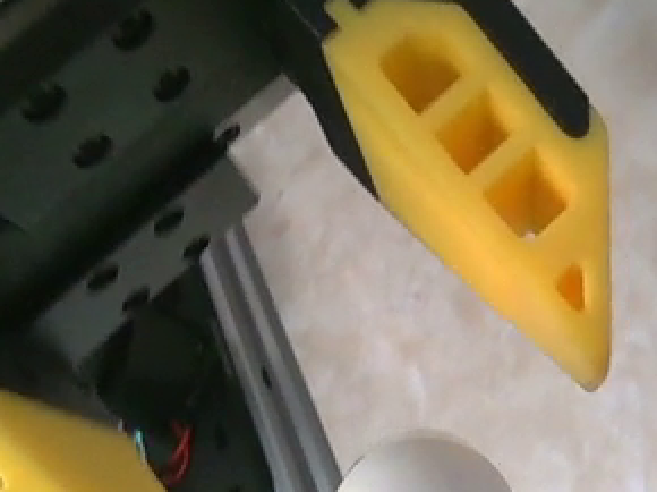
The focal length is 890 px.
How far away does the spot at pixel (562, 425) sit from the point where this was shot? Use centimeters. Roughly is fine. 37
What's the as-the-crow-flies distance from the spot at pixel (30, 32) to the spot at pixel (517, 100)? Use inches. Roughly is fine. 3
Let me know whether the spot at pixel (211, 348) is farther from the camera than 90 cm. no
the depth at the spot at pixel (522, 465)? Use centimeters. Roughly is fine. 38
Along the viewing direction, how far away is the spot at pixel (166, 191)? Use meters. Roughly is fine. 0.16
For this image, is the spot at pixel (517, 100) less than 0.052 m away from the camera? no
